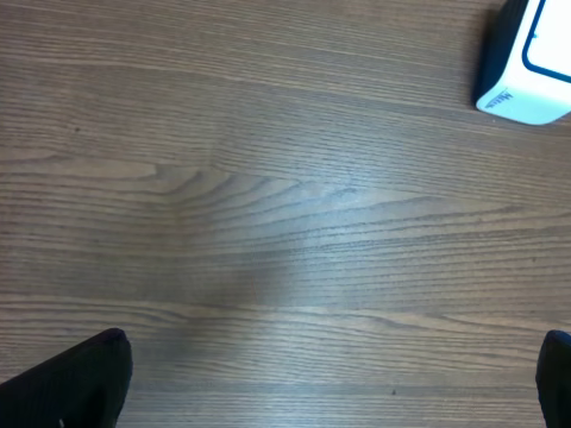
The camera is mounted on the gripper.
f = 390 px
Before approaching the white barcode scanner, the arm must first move 198 millimeters to the right and 68 millimeters up.
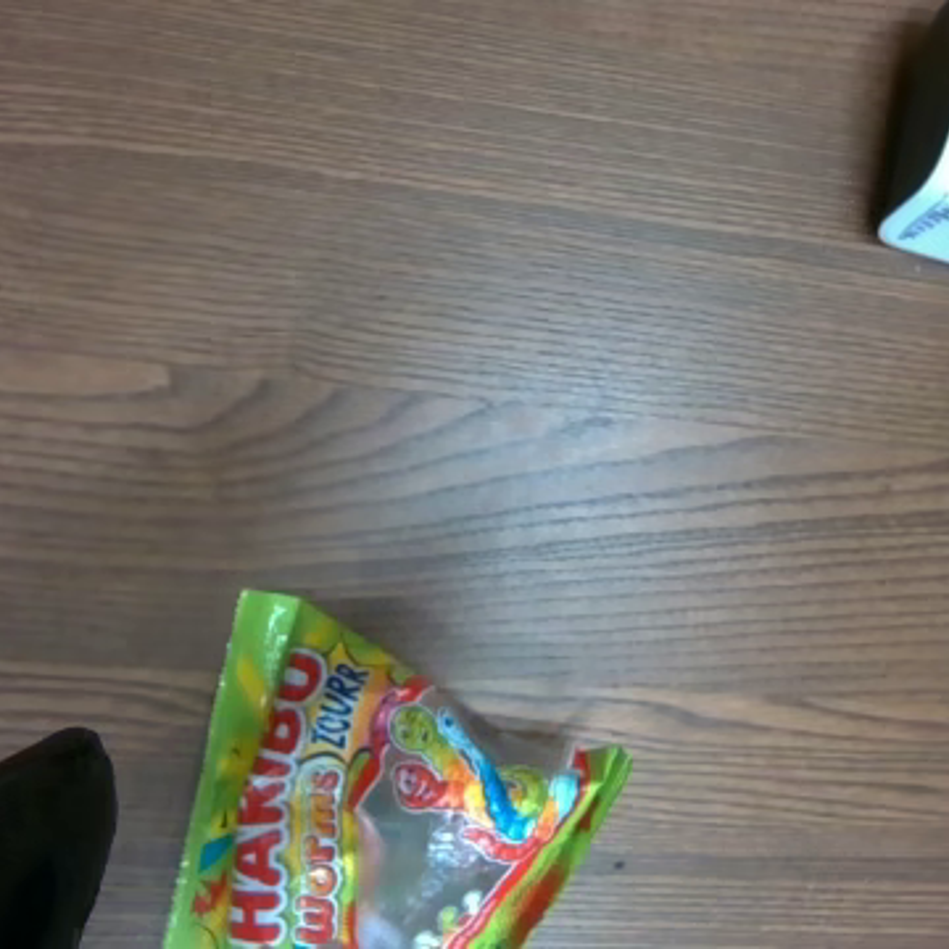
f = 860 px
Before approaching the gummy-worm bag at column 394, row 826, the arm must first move 59 millimeters to the left and 187 millimeters down.
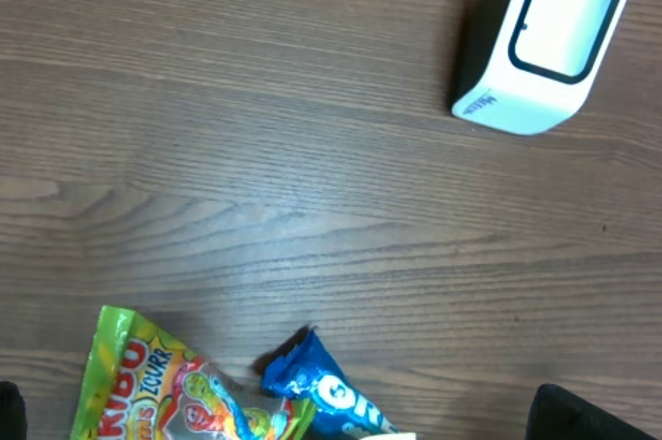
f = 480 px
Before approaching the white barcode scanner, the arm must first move 202 millimeters to the right and 68 millimeters up.
